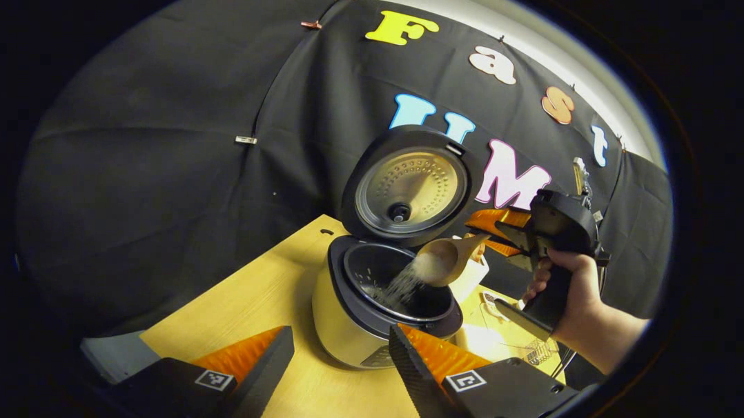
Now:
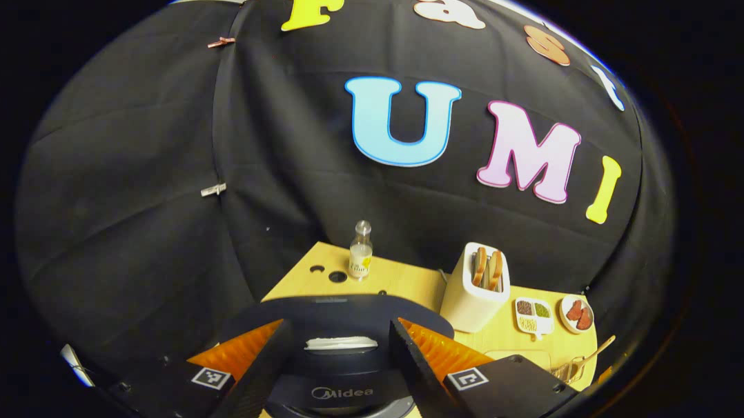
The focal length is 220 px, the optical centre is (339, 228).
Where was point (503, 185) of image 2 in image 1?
[484, 201]
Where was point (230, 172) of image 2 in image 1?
[265, 132]
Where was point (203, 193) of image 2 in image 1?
[237, 139]
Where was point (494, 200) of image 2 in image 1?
[474, 211]
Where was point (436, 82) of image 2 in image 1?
[460, 115]
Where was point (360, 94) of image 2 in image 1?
[404, 107]
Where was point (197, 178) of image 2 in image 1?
[236, 125]
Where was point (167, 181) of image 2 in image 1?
[214, 114]
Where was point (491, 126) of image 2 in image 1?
[487, 156]
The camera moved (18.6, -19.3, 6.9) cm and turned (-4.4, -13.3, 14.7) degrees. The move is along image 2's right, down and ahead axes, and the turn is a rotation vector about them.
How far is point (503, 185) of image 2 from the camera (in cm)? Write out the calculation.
In image 1: (484, 201)
Lens distortion: too large to triangulate
Depth by eye ≈ 50.6 cm
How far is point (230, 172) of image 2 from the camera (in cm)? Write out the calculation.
In image 1: (265, 132)
Lens distortion: too large to triangulate
Depth by eye ≈ 73.5 cm
